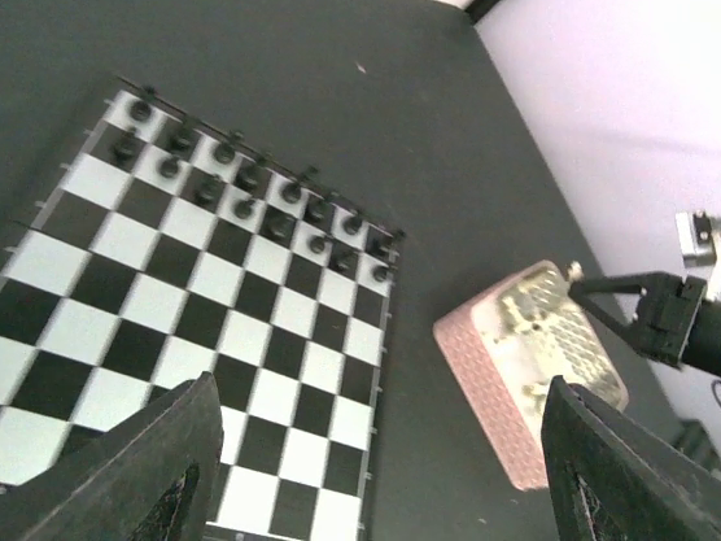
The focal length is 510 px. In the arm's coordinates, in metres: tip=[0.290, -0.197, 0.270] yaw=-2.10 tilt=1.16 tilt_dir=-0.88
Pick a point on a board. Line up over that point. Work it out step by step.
Board: at (135, 287)
Where the gripper would land: (93, 506)
Error right in the picture ≈ -0.012 m, after correcting for the viewing angle (in raw pixels, the point is right of the landing spot)
Error up in the picture ≈ 0.121 m
Picture right, in the arm's axes = (cos(yaw), sin(yaw)) = (cos(-2.10), sin(-2.10)) = (-0.505, -0.863)
Picture up, in the arm's axes = (-sin(yaw), cos(yaw)) = (0.863, -0.505)
Move = error right * picture right + error up * picture up = -0.012 * (-0.505, -0.863) + 0.121 * (0.863, -0.505) = (0.110, -0.051) m
Goal = tip + move = (0.290, -0.197) + (0.110, -0.051) = (0.400, -0.248) m
Distance to move = sqrt(0.110^2 + (-0.051)^2) = 0.121 m
Lined up before the move (within 0.02 m)? 0.121 >= 0.02, so no
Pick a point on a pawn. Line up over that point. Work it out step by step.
Pawn: at (140, 109)
Where the gripper would land: (93, 506)
Error right in the picture ≈ -0.046 m, after correcting for the viewing angle (in raw pixels, the point is right of the landing spot)
Error up in the picture ≈ 0.250 m
Picture right, in the arm's axes = (cos(yaw), sin(yaw)) = (cos(-2.10), sin(-2.10)) = (-0.505, -0.863)
Picture up, in the arm's axes = (-sin(yaw), cos(yaw)) = (0.863, -0.505)
Move = error right * picture right + error up * picture up = -0.046 * (-0.505, -0.863) + 0.250 * (0.863, -0.505) = (0.239, -0.087) m
Goal = tip + move = (0.290, -0.197) + (0.239, -0.087) = (0.529, -0.284) m
Distance to move = sqrt(0.239^2 + (-0.087)^2) = 0.254 m
Lined up before the move (within 0.02 m)? 0.254 >= 0.02, so no
